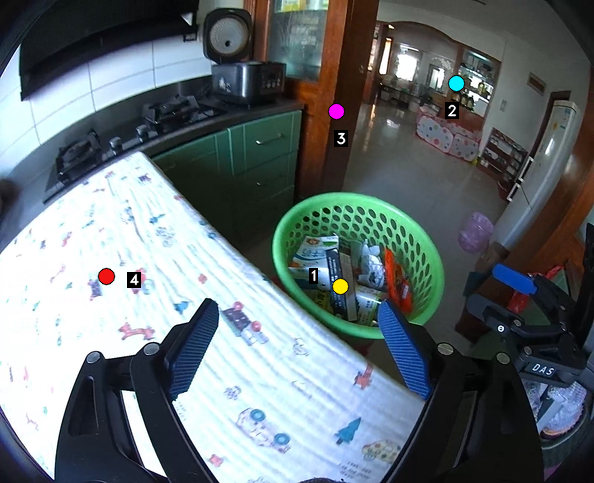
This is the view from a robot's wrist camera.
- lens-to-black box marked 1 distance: 297 millimetres
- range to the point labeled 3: 917 millimetres
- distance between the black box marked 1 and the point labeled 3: 903 millimetres
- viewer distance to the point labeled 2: 2864 millimetres
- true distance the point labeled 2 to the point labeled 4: 5242 millimetres
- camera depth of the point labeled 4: 229 millimetres
